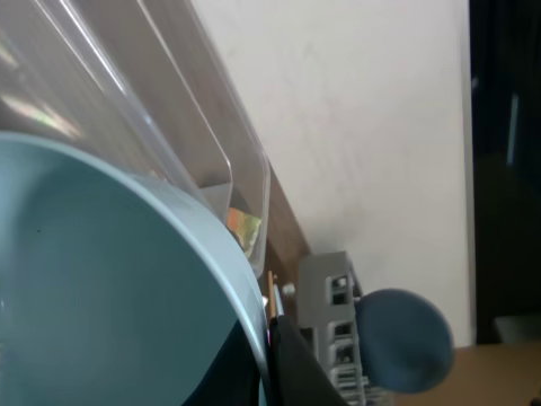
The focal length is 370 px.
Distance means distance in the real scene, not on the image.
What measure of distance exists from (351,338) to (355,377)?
0.200 feet

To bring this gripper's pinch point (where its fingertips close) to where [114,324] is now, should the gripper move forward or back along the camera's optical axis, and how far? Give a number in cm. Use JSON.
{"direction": "forward", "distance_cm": 3.8}

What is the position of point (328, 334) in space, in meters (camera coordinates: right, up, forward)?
(0.096, -0.217, 0.606)

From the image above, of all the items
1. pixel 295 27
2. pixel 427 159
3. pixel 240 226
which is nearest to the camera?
pixel 240 226

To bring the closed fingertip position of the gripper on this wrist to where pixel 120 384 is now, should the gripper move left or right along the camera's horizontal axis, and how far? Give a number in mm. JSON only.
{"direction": "left", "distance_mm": 54}

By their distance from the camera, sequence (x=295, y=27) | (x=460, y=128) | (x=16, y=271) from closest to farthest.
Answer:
(x=16, y=271), (x=295, y=27), (x=460, y=128)

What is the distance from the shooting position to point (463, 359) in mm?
1109

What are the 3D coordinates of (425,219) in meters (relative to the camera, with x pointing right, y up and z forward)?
(0.340, -0.036, 0.807)

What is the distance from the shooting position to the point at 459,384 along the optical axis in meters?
1.069

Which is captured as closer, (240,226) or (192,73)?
(240,226)

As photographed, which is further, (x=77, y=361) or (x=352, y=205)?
(x=352, y=205)

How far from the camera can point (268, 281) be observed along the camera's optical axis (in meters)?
0.541

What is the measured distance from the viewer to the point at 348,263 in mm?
721

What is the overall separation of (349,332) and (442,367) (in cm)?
16.9

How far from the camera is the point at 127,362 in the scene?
13.5 cm

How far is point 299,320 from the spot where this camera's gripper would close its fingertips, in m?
0.576

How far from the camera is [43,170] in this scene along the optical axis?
110 mm

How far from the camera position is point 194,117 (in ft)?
1.442

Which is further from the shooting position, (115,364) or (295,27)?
(295,27)

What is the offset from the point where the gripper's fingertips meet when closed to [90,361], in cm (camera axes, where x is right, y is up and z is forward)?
(-6.4, -2.5, 3.8)

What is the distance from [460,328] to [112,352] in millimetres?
1203

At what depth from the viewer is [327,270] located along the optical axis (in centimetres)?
70.8

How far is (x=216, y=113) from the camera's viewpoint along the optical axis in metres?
0.511

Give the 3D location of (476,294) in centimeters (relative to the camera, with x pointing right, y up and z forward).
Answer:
(56.8, -25.3, 101.0)

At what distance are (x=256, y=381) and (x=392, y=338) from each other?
0.645 m

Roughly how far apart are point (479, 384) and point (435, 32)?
3.256ft

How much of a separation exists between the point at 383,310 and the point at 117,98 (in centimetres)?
58.3
